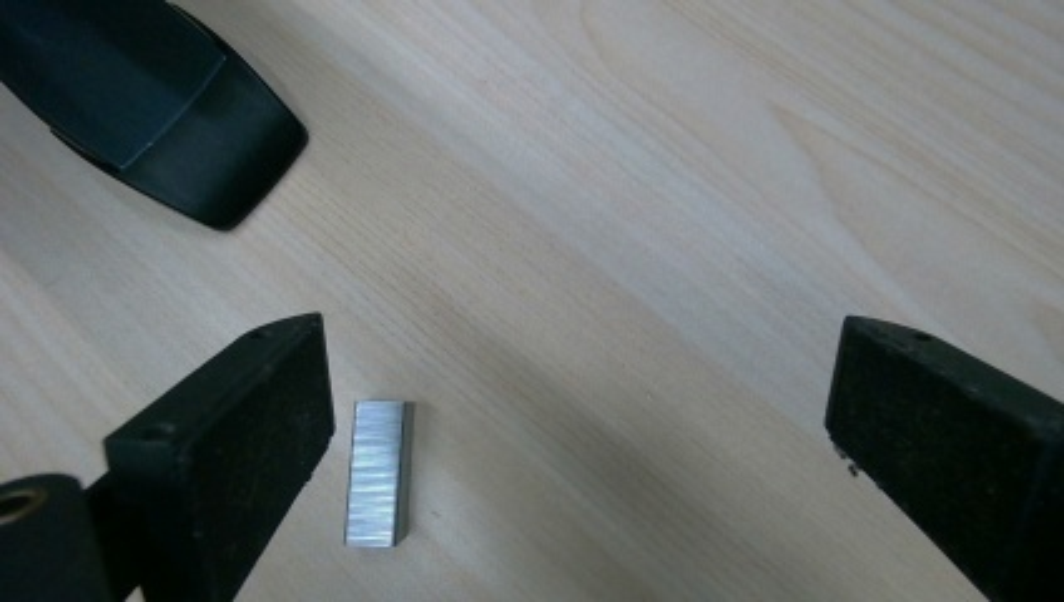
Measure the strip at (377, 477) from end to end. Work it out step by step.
Real size ≈ 3.4 cm
Opposite edges: (375, 548), (381, 400)
Size in pixels = √((381 − 375)² + (548 − 400)²) = 148 px
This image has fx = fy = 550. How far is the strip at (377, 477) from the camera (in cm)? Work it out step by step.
Distance = focal length × real size ÷ size in pixels = 550 × 3.4 ÷ 148 = 12.6 cm
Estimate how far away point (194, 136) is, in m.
0.15
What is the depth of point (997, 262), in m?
0.15
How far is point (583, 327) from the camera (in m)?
0.15
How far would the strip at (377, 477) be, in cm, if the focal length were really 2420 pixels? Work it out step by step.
Distance = focal length × real size ÷ size in pixels = 2420 × 3.4 ÷ 148 = 55.6 cm
